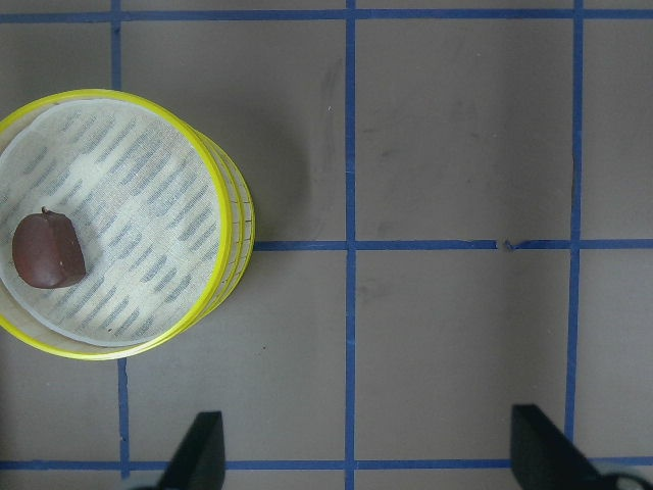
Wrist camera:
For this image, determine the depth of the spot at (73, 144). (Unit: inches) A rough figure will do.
It's about 16 inches away.

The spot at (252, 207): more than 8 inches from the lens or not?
yes

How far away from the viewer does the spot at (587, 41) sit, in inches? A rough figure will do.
Roughly 19 inches.

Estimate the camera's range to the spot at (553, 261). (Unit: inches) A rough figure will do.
It's roughly 20 inches from the lens.

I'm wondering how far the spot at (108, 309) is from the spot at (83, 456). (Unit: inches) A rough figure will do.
Close to 8 inches.

